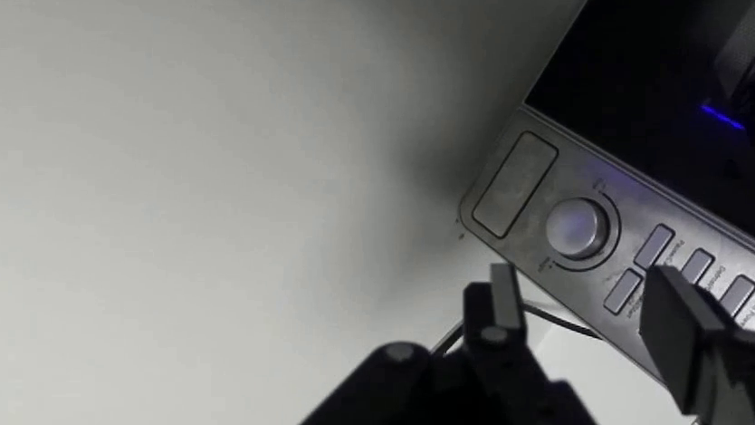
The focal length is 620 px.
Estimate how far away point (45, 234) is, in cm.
22.0
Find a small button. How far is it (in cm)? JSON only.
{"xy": [699, 263], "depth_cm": 29.2}
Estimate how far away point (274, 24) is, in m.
0.236
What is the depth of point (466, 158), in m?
0.372
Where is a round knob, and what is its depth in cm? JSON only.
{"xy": [574, 226], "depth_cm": 31.9}
